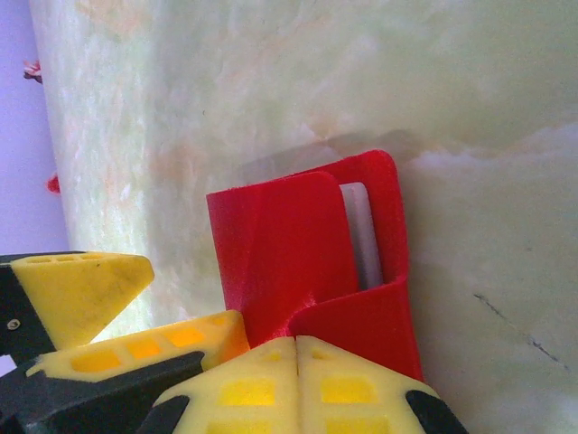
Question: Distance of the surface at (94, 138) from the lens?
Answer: 303 mm

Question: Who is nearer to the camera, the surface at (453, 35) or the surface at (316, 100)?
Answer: The surface at (453, 35)

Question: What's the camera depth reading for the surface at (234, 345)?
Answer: 108 mm

